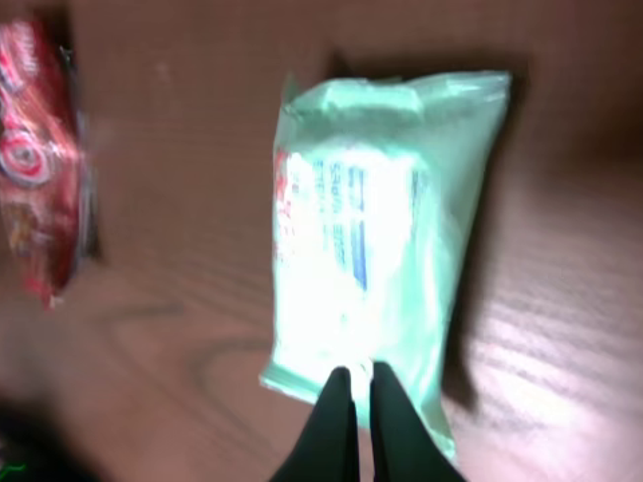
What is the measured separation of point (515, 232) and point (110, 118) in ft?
0.73

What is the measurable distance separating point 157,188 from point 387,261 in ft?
0.52

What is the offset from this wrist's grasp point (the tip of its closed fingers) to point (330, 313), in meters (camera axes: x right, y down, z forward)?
(-0.003, -0.009, 0.056)

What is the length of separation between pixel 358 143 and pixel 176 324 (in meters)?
0.18

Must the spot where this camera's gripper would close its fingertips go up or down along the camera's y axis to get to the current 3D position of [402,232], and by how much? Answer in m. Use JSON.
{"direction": "up", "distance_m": 0.037}

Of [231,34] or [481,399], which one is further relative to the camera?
[231,34]

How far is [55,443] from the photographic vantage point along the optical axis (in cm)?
44.5

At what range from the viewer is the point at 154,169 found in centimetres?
23.6

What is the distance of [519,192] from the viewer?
0.429 ft

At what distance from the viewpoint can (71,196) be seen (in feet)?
0.91

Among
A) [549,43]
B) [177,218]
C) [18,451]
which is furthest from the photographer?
[18,451]

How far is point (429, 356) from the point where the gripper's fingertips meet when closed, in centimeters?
5.4

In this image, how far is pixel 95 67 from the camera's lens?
0.803ft

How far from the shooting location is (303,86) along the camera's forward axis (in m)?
0.17

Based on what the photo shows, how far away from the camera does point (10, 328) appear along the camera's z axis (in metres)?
0.43

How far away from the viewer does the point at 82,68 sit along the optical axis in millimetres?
253

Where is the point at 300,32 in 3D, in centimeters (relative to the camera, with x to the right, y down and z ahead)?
(-0.8, -7.8, 16.3)

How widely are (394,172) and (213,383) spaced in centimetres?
18.8

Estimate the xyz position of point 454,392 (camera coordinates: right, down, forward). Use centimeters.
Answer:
(5.1, 5.8, 16.2)

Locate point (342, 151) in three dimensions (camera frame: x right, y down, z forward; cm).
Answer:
(0.6, -2.6, 12.6)

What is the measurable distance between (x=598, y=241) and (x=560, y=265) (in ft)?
0.04

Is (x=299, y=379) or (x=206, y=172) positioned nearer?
(x=299, y=379)

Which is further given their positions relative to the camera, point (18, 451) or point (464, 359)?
point (18, 451)

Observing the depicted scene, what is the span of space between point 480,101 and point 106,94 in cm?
20.9

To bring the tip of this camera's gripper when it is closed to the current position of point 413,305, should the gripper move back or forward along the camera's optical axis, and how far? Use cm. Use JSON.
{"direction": "forward", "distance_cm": 3.9}

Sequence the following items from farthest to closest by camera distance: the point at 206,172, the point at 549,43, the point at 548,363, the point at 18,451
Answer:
the point at 18,451 > the point at 206,172 > the point at 548,363 > the point at 549,43

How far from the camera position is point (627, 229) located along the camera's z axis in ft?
0.38
